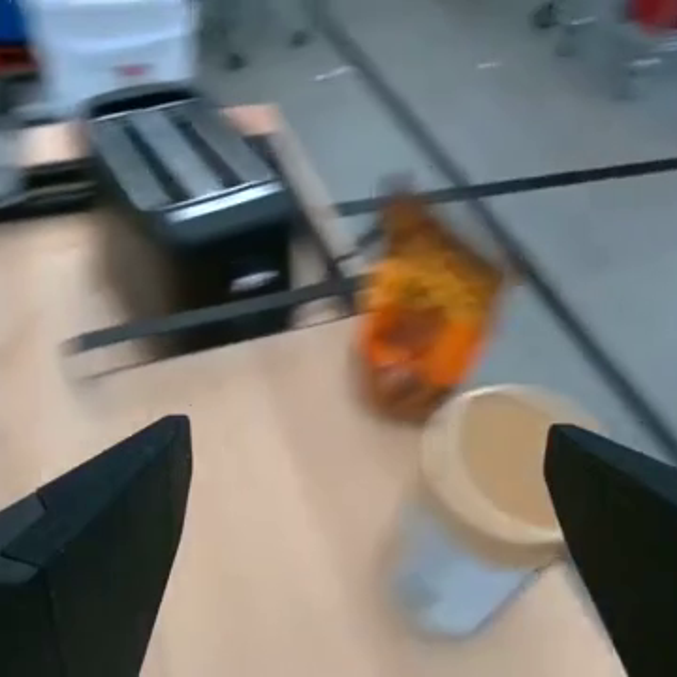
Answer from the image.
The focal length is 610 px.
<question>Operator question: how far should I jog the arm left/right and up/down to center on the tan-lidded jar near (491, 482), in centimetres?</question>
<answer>4.6 cm to the right, 5.5 cm down</answer>
